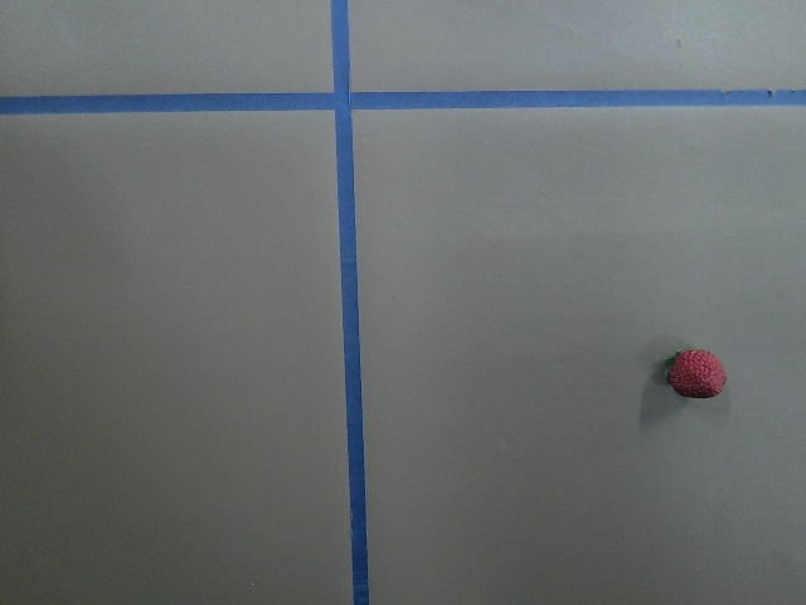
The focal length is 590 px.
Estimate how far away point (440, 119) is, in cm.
34.7
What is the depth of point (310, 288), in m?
0.350
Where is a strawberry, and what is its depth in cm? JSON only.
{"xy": [695, 372], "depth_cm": 34.6}
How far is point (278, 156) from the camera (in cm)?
34.2
